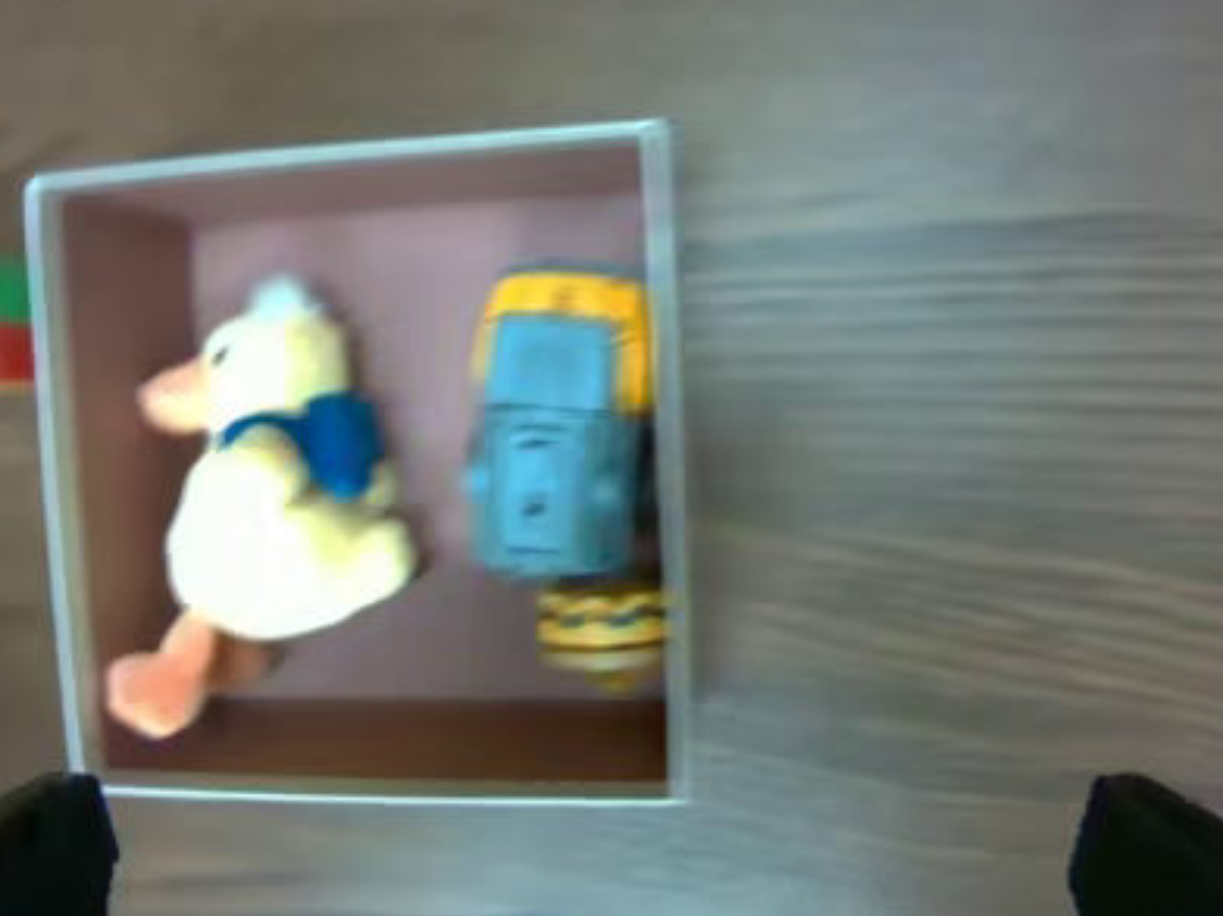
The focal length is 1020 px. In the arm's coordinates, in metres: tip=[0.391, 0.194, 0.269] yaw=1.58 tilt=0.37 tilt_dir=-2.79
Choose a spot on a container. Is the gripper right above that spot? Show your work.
Container: pixel (414, 711)
Where the gripper would land: (669, 530)
Gap right in the picture ≈ -0.101 m
Gap up in the picture ≈ -0.084 m
Picture right, in the arm's axes = (cos(yaw), sin(yaw)) = (cos(1.58), sin(1.58)) = (-0.009, 1.000)
Picture up, in the arm's axes = (-sin(yaw), cos(yaw)) = (-1.000, -0.009)
Move = gap right × picture right + gap up × picture up = -0.101 × (-0.009, 1.000) + (-0.084) × (-1.000, -0.009) = (0.085, -0.100) m
New position = tip + move = (0.391, 0.194) + (0.085, -0.100) = (0.476, 0.094) m
Length of the move = √(0.085² + (-0.100)²) = 0.131 m
Lined up (within 0.02 m)? 0.131 ≥ 0.02, so no
